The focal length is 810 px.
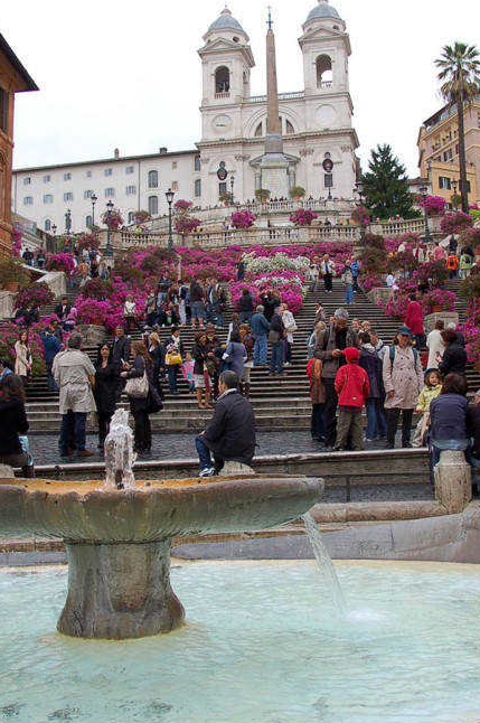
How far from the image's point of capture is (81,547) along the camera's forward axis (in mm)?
4219

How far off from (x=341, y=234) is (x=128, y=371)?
3585 centimetres

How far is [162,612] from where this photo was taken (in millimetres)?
4230

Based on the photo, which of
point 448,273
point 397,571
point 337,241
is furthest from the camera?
point 337,241

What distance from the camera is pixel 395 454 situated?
859cm

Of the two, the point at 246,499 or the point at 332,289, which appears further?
the point at 332,289

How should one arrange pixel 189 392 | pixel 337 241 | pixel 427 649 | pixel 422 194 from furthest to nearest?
pixel 422 194, pixel 337 241, pixel 189 392, pixel 427 649

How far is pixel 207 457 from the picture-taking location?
25.4ft

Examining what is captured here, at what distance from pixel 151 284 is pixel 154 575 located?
2550 centimetres

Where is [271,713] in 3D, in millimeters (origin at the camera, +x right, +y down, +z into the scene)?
(117, 1305, 3077)

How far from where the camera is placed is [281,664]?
3.69 meters

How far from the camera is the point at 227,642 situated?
4.07m

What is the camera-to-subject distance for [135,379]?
10.7 m

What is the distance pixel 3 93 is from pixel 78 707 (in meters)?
30.5

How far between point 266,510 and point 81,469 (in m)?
4.38

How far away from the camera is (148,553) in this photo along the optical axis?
4176 millimetres

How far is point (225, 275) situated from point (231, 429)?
2803 cm

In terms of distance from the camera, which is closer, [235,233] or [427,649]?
[427,649]

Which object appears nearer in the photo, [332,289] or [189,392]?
[189,392]

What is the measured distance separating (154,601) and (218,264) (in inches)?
1397

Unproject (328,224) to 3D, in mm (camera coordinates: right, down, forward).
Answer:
(5172, -8020, 47176)

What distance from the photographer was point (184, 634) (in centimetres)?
422

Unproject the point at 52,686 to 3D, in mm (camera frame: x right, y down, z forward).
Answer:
(-786, 1359, 3491)
